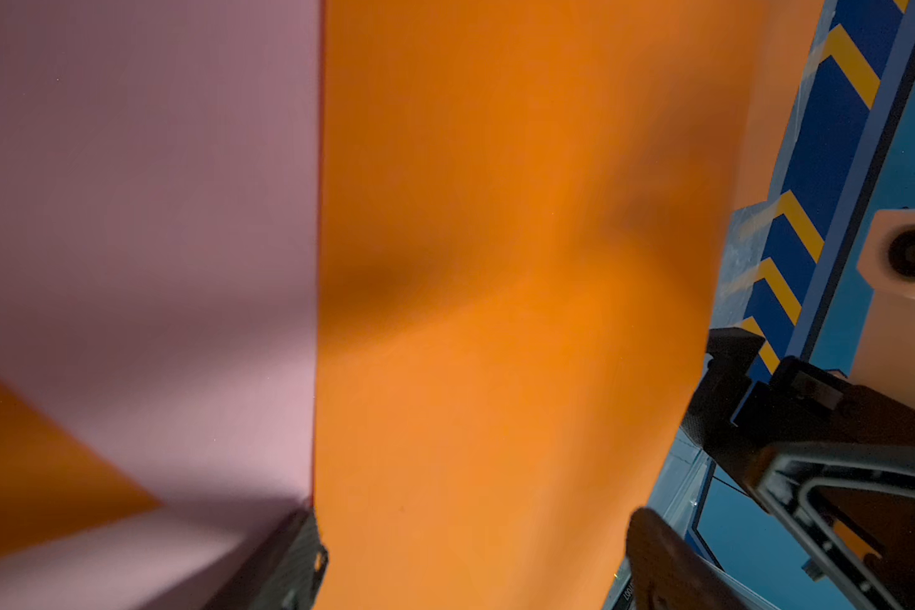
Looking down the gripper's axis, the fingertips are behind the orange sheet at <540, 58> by 2 inches.
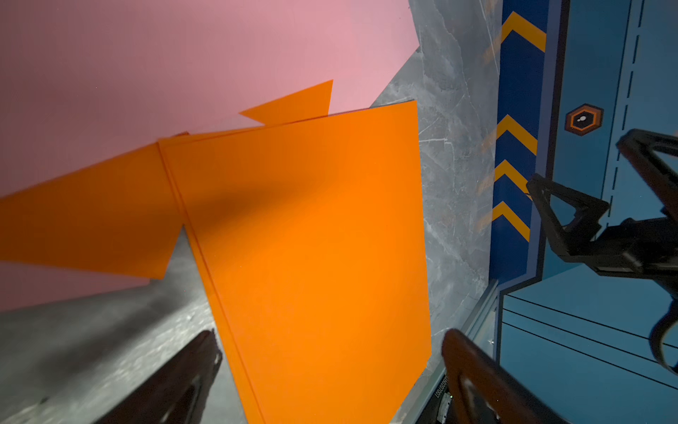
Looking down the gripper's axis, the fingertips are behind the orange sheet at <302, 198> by 3 inches.
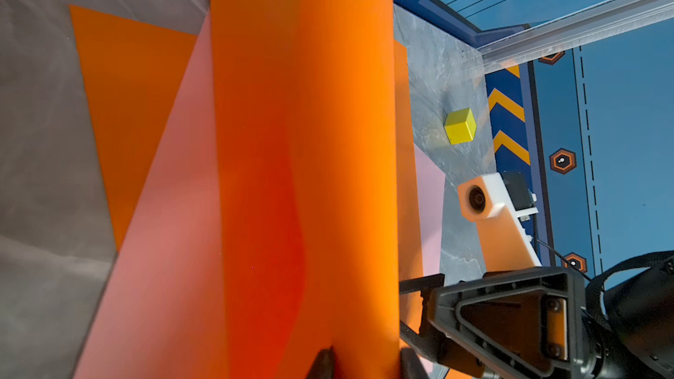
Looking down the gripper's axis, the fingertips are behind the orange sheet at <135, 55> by 3 inches.
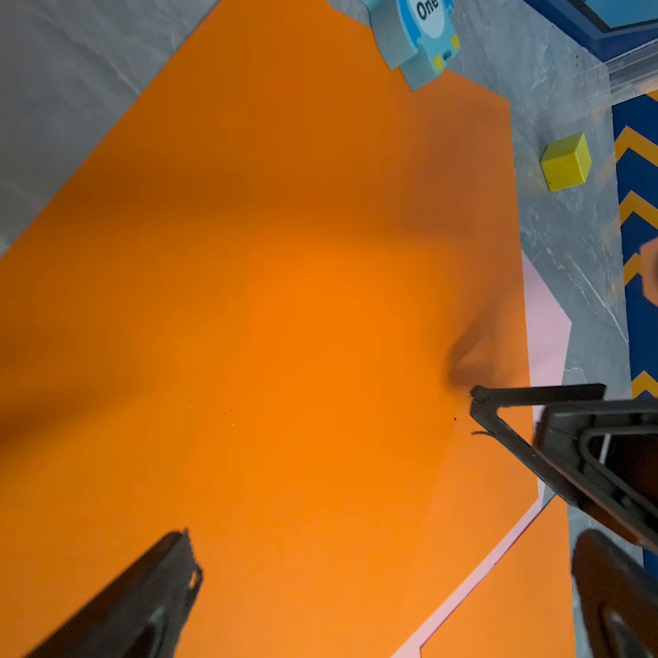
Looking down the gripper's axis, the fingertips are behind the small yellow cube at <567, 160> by 12 inches.
